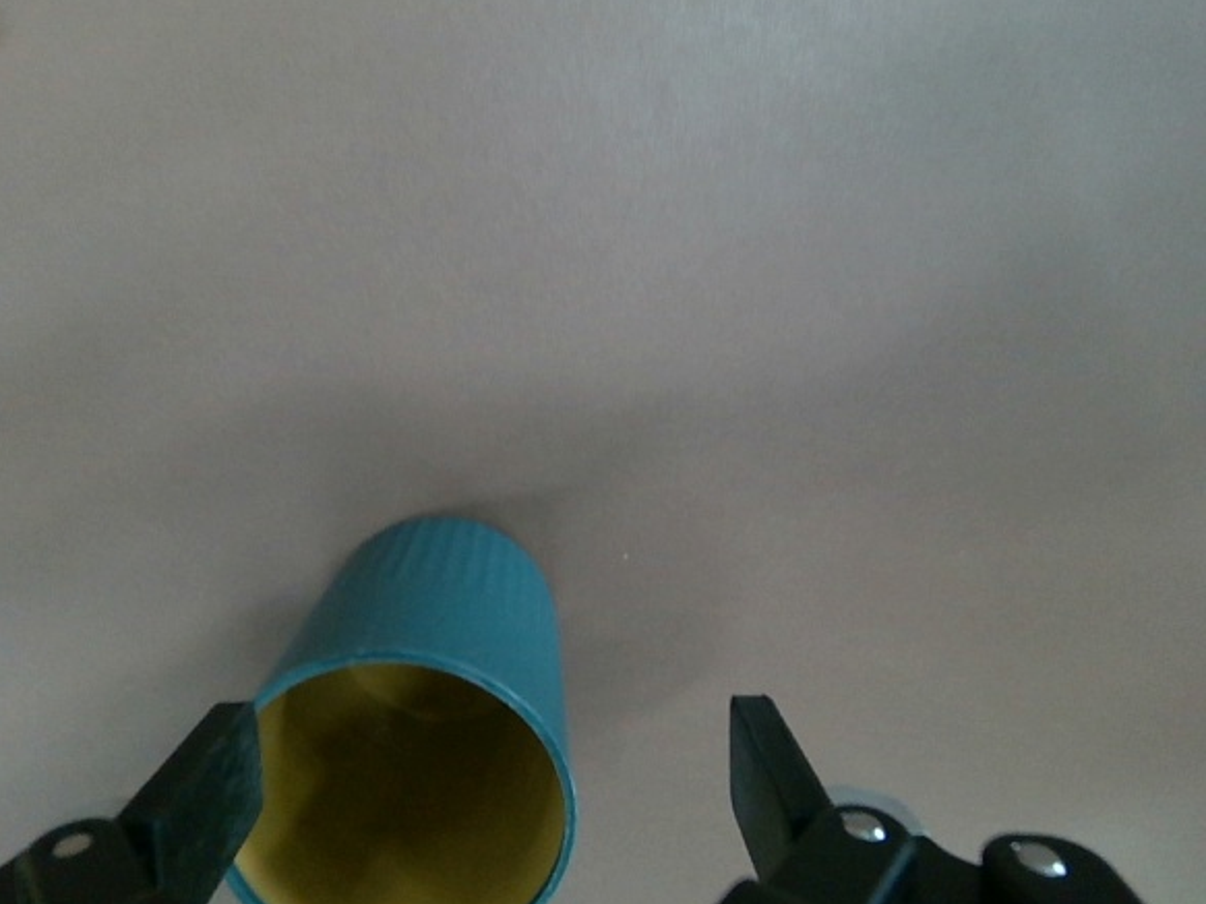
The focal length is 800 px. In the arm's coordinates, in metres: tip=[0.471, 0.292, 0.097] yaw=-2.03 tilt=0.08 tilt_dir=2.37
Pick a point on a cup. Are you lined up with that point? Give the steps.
Cup: pixel (412, 727)
Where the gripper would land: (502, 670)
Gap right in the image: about -0.036 m
Gap up in the image: about -0.058 m
Image right, in the arm's axes = (cos(yaw), sin(yaw)) = (cos(-2.03), sin(-2.03)) = (-0.443, -0.896)
Image up, in the arm's axes = (-sin(yaw), cos(yaw)) = (0.896, -0.443)
Move = gap right * image right + gap up * image up = -0.036 * (-0.443, -0.896) + (-0.058) * (0.896, -0.443) = (-0.036, 0.058) m
New position = tip + move = (0.471, 0.292) + (-0.036, 0.058) = (0.435, 0.350) m
Distance to move = sqrt((-0.036)^2 + 0.058^2) = 0.068 m
Lined up (within 0.02 m)? 0.068 >= 0.02, so no
